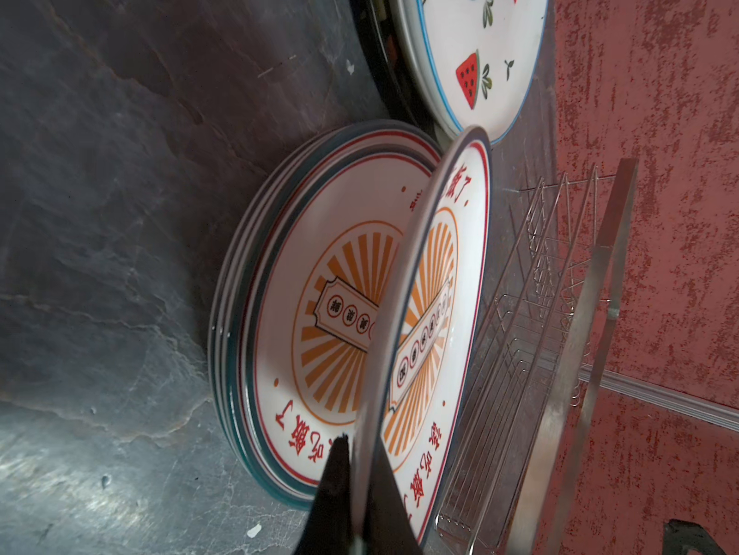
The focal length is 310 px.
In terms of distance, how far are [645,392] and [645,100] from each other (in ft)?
2.24

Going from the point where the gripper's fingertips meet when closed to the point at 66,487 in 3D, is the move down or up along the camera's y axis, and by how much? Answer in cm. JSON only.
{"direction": "down", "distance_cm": 2.0}

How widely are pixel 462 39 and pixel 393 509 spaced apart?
0.24 metres

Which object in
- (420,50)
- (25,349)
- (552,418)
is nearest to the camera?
(25,349)

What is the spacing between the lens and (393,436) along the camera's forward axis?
139 mm

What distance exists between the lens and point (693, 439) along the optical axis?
733mm

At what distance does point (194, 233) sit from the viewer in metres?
0.13

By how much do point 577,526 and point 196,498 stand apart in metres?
0.88

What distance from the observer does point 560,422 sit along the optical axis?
0.23 m

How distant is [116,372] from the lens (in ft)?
0.37

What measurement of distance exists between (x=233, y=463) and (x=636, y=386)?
1.01m

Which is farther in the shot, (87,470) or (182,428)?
(182,428)

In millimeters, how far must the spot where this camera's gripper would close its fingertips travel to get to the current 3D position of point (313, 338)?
64

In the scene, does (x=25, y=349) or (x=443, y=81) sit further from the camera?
(x=443, y=81)

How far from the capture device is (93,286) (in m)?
0.10

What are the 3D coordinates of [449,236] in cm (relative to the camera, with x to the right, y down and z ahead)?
(3.9, -1.9, 15.5)

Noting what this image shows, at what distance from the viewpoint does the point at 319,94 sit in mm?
162

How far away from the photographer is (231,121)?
0.429 ft

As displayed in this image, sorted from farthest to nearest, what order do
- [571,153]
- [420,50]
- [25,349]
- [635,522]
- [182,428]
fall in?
[635,522] > [571,153] > [420,50] > [182,428] > [25,349]

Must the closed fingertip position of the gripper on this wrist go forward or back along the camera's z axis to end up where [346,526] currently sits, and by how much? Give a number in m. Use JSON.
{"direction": "back", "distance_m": 0.029}

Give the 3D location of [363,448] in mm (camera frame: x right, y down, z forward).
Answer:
(-2, 36, 71)

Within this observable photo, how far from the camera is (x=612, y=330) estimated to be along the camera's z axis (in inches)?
20.57

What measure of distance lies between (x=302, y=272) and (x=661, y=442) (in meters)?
1.00

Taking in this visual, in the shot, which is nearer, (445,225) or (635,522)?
(445,225)

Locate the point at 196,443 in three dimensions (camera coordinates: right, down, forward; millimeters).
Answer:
(-81, 72, 142)

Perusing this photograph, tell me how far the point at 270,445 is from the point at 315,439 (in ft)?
0.10

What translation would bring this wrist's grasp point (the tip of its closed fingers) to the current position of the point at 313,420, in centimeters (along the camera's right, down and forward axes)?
(-2.3, 1.5, 5.8)
